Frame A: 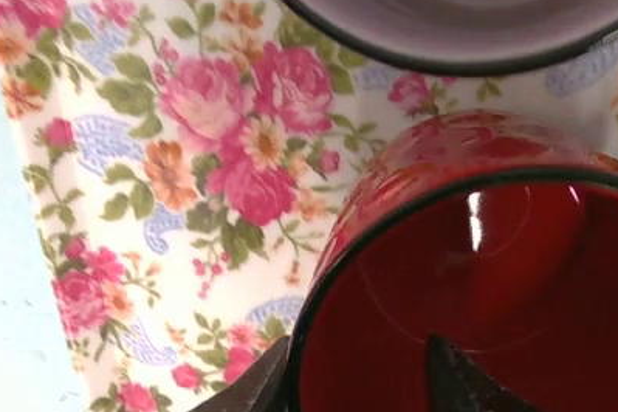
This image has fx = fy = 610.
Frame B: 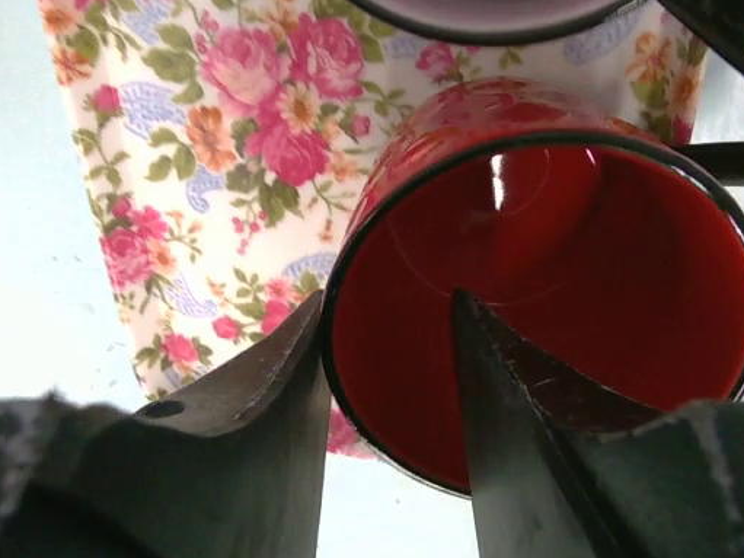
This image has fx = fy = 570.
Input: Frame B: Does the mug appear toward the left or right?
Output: Right
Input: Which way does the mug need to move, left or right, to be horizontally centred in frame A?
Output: Left
